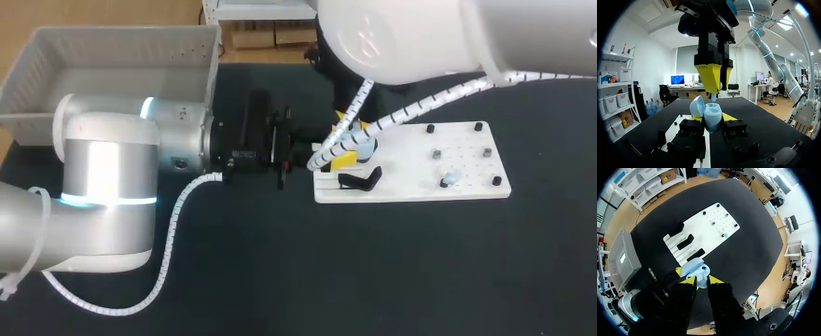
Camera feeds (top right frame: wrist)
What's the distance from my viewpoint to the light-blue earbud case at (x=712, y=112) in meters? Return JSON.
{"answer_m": 0.10}
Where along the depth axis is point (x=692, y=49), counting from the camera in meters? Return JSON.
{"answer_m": 2.71}
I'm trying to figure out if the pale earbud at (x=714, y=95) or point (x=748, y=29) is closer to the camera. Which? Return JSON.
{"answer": "pale earbud at (x=714, y=95)"}
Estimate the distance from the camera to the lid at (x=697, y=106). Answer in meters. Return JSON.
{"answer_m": 0.09}
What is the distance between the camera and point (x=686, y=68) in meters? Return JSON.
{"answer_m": 2.73}
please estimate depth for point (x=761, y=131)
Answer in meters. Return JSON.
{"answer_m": 0.19}
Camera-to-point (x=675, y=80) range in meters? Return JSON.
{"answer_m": 2.56}
